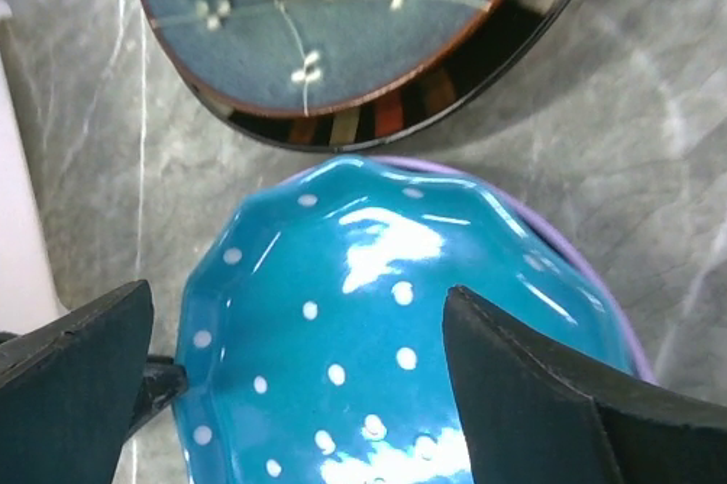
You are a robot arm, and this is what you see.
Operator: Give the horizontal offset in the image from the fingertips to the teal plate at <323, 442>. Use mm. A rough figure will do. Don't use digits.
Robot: right by nine millimetres
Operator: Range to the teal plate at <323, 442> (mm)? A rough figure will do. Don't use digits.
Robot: two hundred thirty-six millimetres
